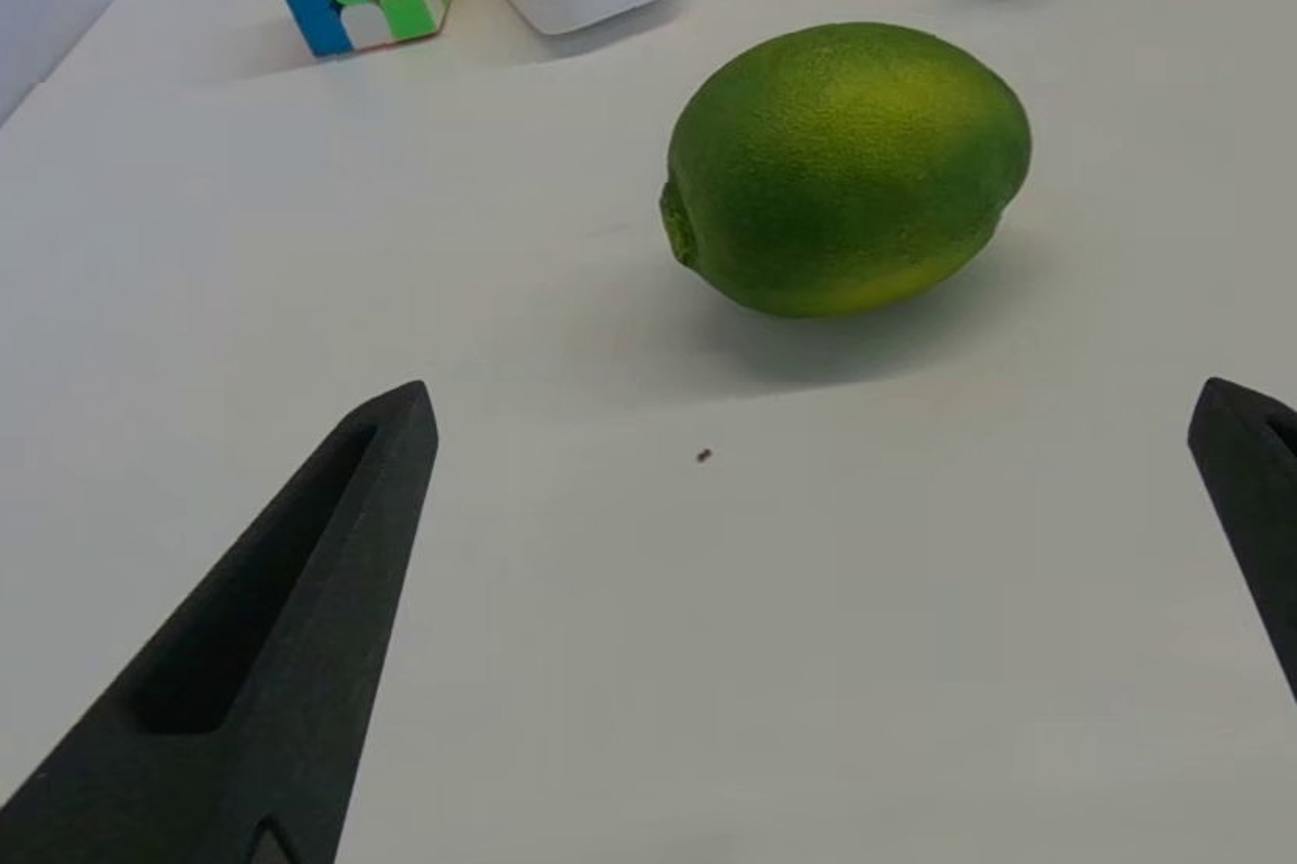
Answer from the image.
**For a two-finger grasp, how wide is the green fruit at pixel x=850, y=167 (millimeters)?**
The span of the green fruit at pixel x=850, y=167 from edge to edge is 84 millimetres.

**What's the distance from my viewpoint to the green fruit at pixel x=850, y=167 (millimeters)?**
From the lens, the green fruit at pixel x=850, y=167 is about 215 millimetres away.

